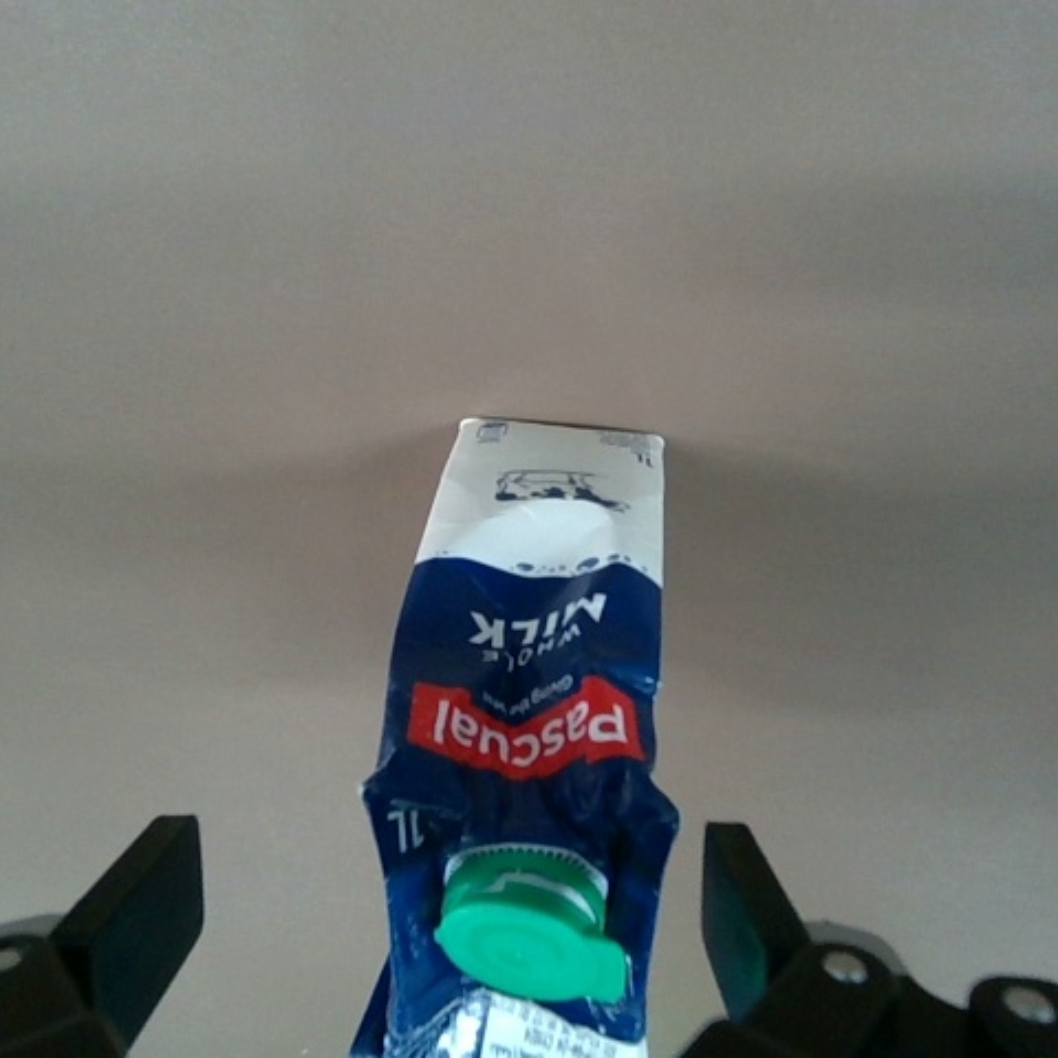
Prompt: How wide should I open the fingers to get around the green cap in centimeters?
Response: 2.9

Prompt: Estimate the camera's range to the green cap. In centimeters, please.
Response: 15.0

